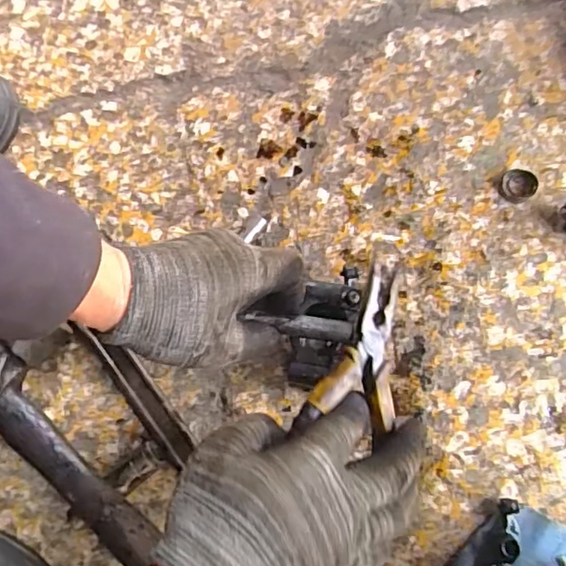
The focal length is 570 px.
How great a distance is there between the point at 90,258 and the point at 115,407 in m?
0.204

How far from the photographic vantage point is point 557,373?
1.433 ft

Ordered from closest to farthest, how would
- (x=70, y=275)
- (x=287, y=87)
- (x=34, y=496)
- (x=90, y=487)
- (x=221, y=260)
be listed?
(x=70, y=275), (x=221, y=260), (x=90, y=487), (x=34, y=496), (x=287, y=87)

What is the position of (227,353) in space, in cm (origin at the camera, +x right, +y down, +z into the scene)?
(-3.1, 4.0, 31.8)

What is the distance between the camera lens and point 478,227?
46.5 cm

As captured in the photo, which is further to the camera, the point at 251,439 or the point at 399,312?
the point at 399,312

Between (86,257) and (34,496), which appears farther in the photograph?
(34,496)

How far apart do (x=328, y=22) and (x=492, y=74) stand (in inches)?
6.00

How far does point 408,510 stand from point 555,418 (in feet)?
0.608

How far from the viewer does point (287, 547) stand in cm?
26.2

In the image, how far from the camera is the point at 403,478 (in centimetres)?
30.2

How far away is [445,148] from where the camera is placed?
1.577 ft

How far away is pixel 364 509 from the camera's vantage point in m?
0.286

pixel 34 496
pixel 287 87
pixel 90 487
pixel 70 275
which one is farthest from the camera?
pixel 287 87

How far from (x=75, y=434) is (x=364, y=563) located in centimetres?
24.5

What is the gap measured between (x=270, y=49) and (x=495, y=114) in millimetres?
205

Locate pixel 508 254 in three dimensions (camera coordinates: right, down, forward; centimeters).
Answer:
(18.3, -2.3, 45.9)

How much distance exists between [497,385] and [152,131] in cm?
35.3

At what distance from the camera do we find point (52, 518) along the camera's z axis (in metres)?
0.427

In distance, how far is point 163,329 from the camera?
0.301 metres

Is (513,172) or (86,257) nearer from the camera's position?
(86,257)

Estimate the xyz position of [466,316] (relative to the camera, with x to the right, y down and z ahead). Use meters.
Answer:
(0.146, 0.026, 0.449)

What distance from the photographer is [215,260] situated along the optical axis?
0.316 metres
